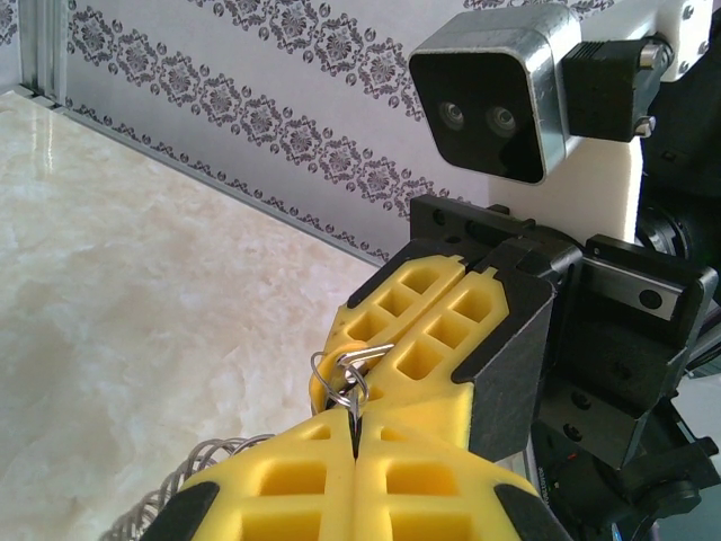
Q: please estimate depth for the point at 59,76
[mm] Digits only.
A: 601
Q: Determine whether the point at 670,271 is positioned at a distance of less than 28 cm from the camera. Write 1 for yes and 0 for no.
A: 1
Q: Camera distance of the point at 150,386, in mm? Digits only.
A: 349
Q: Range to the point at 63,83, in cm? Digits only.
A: 61.1
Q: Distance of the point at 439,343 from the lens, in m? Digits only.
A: 0.120
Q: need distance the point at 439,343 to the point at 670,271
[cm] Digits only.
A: 6.8
